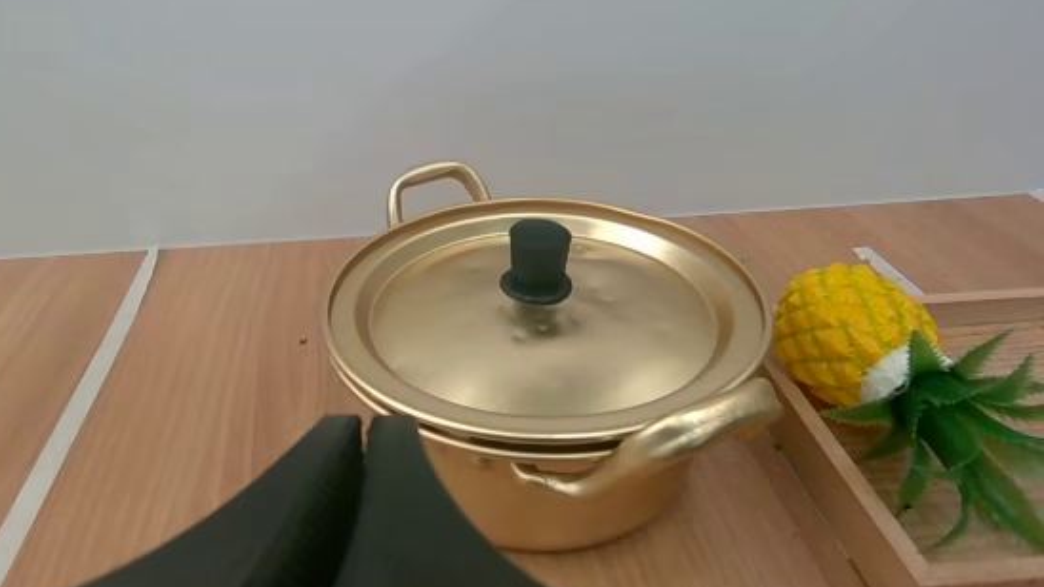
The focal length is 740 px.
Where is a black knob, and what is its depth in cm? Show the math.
Location: (538, 279)
Endpoints: (536, 220), (536, 303)
Apparent span = 303 - 220 = 83 px
Physical span ≈ 3.1 cm
Distance = focal length × physical span / apparent span = 740 × 3.1 / 83 = 27.6 cm
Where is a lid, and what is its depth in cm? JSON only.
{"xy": [534, 321], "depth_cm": 27.0}
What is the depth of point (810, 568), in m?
0.263
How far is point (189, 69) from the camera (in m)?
0.433
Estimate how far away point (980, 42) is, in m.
0.463
